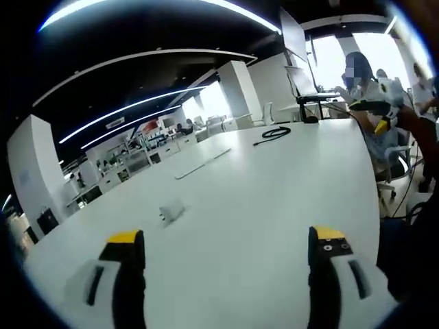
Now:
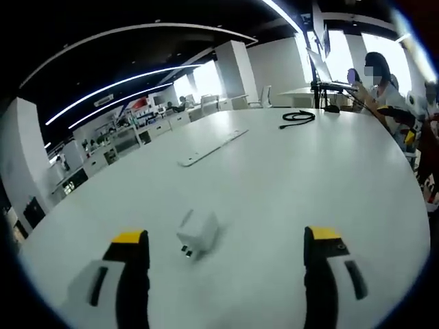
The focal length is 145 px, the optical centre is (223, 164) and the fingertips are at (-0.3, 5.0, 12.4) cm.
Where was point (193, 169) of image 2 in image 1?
[185, 181]
